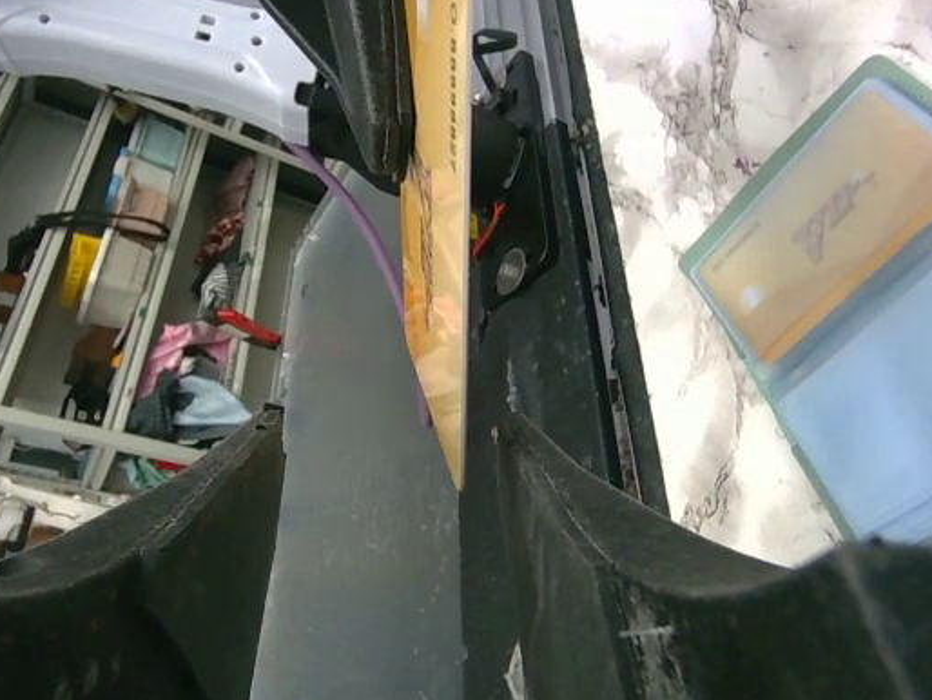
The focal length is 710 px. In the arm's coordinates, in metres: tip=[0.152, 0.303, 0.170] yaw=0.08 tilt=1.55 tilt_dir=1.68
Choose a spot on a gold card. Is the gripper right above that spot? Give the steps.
Gold card: at (874, 178)
Spot straight below the gripper: (867, 560)
Offset right in the picture ≈ 0.059 m
Offset up in the picture ≈ 0.104 m
Picture right, in the arm's axes = (cos(yaw), sin(yaw)) = (cos(0.08), sin(0.08)) = (0.997, 0.080)
Picture up, in the arm's axes = (-sin(yaw), cos(yaw)) = (-0.080, 0.997)
Move = offset right · picture right + offset up · picture up = 0.059 · (0.997, 0.080) + 0.104 · (-0.080, 0.997) = (0.051, 0.108) m
Goal = tip + move = (0.152, 0.303) + (0.051, 0.108) = (0.203, 0.411) m
Length of the move = √(0.051² + 0.108²) = 0.119 m
Lined up (within 0.02 m)? 0.119 ≥ 0.02, so no
